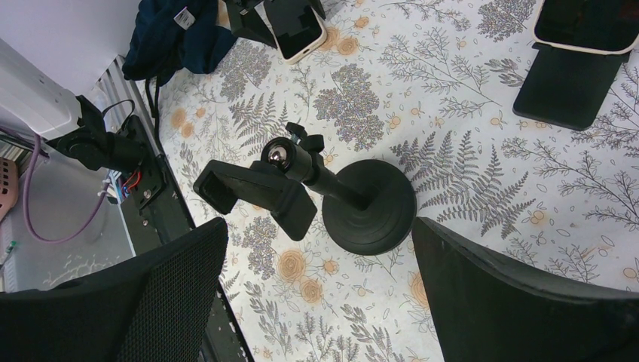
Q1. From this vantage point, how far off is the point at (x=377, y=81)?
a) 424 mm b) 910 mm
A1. a) 424 mm

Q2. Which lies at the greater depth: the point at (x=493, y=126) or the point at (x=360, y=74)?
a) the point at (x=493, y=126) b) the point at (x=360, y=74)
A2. b) the point at (x=360, y=74)

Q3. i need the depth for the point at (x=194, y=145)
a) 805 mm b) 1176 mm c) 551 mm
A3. c) 551 mm

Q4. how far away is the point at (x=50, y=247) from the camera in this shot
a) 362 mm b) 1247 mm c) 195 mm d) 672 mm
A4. d) 672 mm

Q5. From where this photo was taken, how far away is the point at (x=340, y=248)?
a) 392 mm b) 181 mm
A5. a) 392 mm

